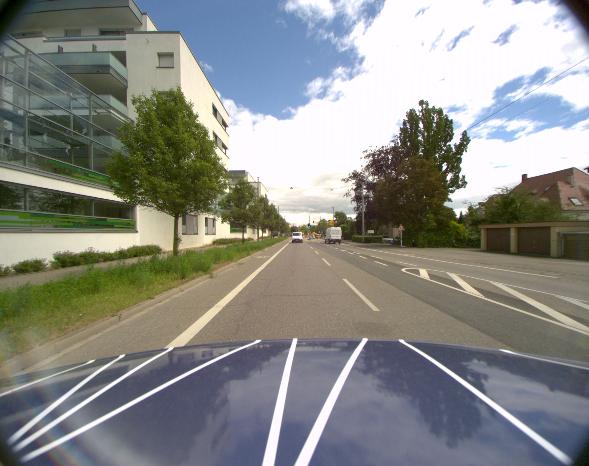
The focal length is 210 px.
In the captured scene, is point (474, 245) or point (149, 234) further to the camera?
point (474, 245)

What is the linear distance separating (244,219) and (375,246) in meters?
23.1

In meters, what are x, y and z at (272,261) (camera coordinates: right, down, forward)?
(-1.49, 1.64, 13.14)

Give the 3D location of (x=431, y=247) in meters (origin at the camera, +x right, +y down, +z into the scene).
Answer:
(15.46, 1.34, 23.49)

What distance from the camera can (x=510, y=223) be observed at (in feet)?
77.4

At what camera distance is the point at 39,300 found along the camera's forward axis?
4.99 meters

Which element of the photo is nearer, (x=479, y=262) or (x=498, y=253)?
(x=479, y=262)

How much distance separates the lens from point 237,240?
117 feet

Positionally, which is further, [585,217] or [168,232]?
[585,217]

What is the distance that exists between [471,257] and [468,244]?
8359 millimetres

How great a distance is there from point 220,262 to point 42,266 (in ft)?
23.2

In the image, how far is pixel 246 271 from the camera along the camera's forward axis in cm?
975

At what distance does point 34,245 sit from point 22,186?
2.69m

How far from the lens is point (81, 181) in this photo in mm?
11779

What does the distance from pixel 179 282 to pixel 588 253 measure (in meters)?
23.5

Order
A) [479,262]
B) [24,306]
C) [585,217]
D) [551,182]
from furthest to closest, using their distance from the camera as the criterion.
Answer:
[551,182] > [585,217] > [479,262] > [24,306]

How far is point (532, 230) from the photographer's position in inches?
628

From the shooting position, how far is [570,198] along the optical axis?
29463mm

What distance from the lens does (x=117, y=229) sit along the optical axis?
14909 mm

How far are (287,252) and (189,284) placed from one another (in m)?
12.1

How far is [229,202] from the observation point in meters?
19.6

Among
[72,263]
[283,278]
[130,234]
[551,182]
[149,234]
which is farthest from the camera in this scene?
[551,182]

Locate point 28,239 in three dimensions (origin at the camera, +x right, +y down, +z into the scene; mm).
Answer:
(-12144, 205, 9384)
